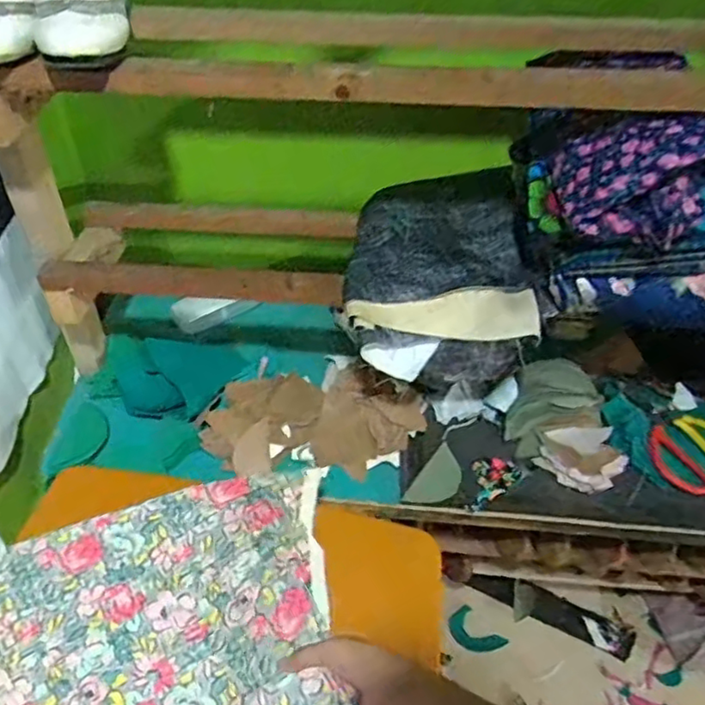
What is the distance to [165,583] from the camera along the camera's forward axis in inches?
24.94

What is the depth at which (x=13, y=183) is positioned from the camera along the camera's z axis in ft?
2.439

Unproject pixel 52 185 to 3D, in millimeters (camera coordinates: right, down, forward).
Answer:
(-381, -207, 785)

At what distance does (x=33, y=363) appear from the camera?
915mm

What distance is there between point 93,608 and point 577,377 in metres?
0.704

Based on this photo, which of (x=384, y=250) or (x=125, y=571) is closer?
(x=125, y=571)

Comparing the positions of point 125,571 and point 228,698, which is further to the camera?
point 125,571

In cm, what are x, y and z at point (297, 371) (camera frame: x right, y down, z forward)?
(-9.3, 3.5, 100.0)

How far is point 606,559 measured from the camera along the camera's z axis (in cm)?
103.6

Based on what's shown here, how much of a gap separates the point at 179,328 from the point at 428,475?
47.5 centimetres

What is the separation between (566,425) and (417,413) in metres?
0.195

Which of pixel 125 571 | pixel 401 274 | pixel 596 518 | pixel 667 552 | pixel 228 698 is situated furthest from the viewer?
pixel 667 552

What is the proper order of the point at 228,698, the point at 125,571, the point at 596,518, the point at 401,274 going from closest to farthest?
the point at 228,698 → the point at 125,571 → the point at 401,274 → the point at 596,518

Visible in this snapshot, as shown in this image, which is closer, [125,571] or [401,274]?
[125,571]

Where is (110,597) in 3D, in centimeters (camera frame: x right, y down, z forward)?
(-25.3, 25.7, 61.6)

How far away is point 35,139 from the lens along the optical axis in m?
0.742

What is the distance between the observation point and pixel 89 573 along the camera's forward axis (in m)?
0.630

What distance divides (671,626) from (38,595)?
120.8 cm

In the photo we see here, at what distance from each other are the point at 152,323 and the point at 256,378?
0.223 meters

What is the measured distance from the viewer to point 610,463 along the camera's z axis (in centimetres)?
87.7

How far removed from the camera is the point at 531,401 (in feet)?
3.058

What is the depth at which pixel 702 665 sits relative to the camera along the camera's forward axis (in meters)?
1.274

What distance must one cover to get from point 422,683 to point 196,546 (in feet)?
0.987
